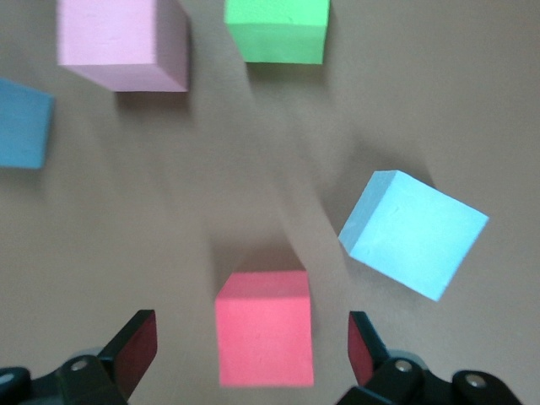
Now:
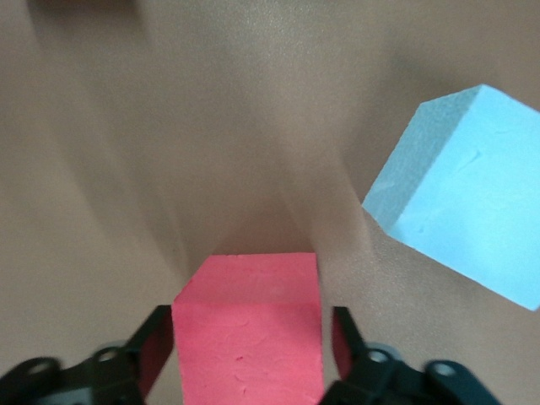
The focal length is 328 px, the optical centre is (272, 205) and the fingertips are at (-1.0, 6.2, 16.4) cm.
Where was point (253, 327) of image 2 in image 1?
[267, 315]
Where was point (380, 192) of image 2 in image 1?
[348, 229]
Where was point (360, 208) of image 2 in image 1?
[337, 239]
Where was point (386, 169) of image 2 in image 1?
[353, 214]
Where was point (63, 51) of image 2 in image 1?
[137, 133]
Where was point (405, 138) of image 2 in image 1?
[364, 194]
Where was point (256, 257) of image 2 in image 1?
[266, 274]
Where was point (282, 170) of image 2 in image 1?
[284, 214]
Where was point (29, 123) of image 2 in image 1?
[108, 181]
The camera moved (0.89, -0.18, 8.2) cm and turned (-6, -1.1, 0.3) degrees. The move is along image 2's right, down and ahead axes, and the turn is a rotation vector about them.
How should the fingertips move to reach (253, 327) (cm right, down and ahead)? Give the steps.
Match in image 1: (267, 315)
Lens distortion: small
Without the rotation = (267, 315) rotated by (6, 1.1, -0.3) degrees = (274, 278)
Disparity in y = 278 − 327 = -49 px
Pixels from centre = 278 − 205 = 73 px
Depth = (focal length × move down − pixels from centre × move ahead) / disparity = (328 × (-0.18) − 73 × 8.2) / (-49) = (-59.04 − 598.6) / (-49) = -657.64 / (-49) = 13.4 cm
Right of the camera = (x − centre x) × depth / focal length = (253 − 272) × 13.4 / 328 = -0.8 cm
Down from the camera = (y − centre y) × depth / focal length = (327 − 205) × 13.4 / 328 = 5.0 cm
From the fingertips = (right, down, depth) − fingertips = (-0.8, 5.0, 13.4) − (-1.0, 6.2, 16.4) = (0.2, -1.2, -3.0) cm
Between the fingers? maybe
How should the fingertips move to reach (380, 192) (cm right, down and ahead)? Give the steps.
Match in image 1: (348, 229)
Lens distortion: small
Without the rotation = (348, 229) rotated by (6, 1.1, -0.3) degrees = (355, 194)
Disparity in x = 355 − 380 = -25 px
Pixels from centre = 355 − 272 = 83 px
Depth = (focal length × move right − pixels from centre × move ahead) / disparity = (328 × 0.89 − 83 × 8.2) / (-25) = (291.92 − 680.6) / (-25) = -388.68 / (-25) = 15.5 cm
Right of the camera = (x − centre x) × depth / focal length = (380 − 272) × 15.5 / 328 = 5.1 cm
Down from the camera = (y − centre y) × depth / focal length = (192 − 205) × 15.5 / 328 = -0.6 cm
From the fingertips = (right, down, depth) − fingertips = (5.1, -0.6, 15.5) − (-1.0, 6.2, 16.4) = (6.1, -6.8, -0.9) cm
Between the fingers? no
